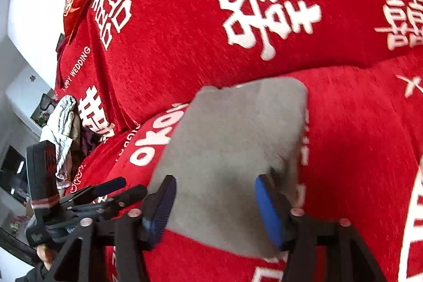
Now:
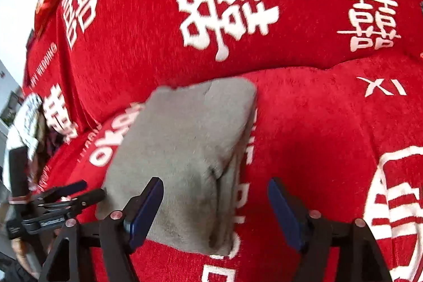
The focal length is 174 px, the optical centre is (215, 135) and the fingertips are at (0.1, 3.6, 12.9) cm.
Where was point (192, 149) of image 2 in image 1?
[248, 149]
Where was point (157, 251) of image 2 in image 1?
[205, 254]
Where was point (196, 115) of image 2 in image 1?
[250, 115]
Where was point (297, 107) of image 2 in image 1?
[345, 107]
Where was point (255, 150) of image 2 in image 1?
[310, 151]
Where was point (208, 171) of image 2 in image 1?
[268, 171]
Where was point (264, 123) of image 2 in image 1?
[316, 123]
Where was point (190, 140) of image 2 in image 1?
[245, 139]
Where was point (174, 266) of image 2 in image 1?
[223, 270]
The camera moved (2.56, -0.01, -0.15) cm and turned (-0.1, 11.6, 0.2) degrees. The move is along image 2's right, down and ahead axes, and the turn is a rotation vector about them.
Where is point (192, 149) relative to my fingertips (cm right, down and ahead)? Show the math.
In image 1: (248, 149)
Lens distortion: too large to triangulate
Depth ~ 19.4 cm
Right of the camera = (x - centre x) * depth / focal length = (192 - 215) * 19.4 / 174 = -2.6 cm
Down from the camera = (y - centre y) * depth / focal length = (149 - 135) * 19.4 / 174 = 1.6 cm
Offset = (right, down, depth) - fingertips = (-2.6, 1.6, 19.4) - (0.1, 3.6, 12.9) = (-2.7, -2.0, 6.5) cm
Would closing now pinch that exact spot? no
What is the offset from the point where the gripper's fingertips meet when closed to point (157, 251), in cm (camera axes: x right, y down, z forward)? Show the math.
In image 1: (205, 254)
Lens distortion: too large to triangulate
Depth ~ 16.4 cm
Right of the camera ~ -6.9 cm
Down from the camera ~ 13.8 cm
Offset = (right, down, depth) - fingertips = (-6.9, 13.8, 16.4) - (0.1, 3.6, 12.9) = (-7.0, 10.2, 3.5) cm
Would closing now pinch that exact spot? no
